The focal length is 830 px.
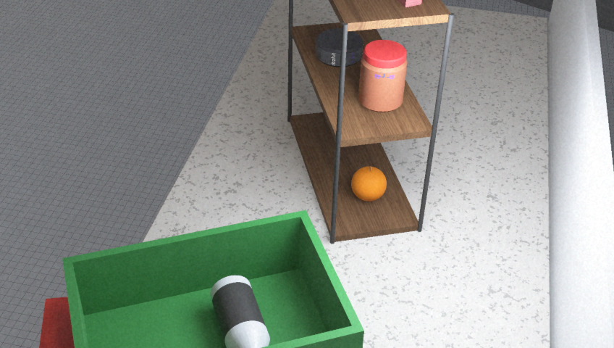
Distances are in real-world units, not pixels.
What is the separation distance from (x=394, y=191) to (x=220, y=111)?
0.44 meters

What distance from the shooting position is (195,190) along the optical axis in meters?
1.54

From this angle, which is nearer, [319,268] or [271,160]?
[319,268]

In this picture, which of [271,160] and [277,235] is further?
[271,160]

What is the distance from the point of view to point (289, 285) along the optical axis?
1358mm

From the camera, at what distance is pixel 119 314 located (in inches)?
51.24

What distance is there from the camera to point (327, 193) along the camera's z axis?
152.5 centimetres

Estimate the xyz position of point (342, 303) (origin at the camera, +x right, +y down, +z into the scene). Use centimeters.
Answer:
(5.1, 18.3, 117.4)

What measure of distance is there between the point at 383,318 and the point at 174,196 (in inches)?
18.30

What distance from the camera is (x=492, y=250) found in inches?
56.64

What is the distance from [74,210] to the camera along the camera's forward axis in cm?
270.8

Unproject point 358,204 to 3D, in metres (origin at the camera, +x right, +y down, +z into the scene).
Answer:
(0.093, 0.056, 1.504)

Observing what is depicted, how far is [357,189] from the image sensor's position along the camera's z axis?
1484mm

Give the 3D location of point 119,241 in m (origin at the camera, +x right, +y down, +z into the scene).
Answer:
(-0.589, 0.212, 2.600)

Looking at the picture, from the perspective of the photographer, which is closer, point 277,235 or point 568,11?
point 277,235

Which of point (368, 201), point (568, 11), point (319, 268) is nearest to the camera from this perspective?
point (319, 268)

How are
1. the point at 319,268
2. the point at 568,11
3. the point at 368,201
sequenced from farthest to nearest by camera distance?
the point at 568,11, the point at 368,201, the point at 319,268

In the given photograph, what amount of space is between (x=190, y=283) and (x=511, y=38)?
3.576 ft

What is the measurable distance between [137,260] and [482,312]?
55.1cm

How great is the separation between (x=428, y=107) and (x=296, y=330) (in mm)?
682

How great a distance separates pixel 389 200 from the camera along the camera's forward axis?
1515 millimetres

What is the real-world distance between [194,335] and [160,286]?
0.10 meters

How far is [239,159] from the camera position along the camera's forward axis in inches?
63.81
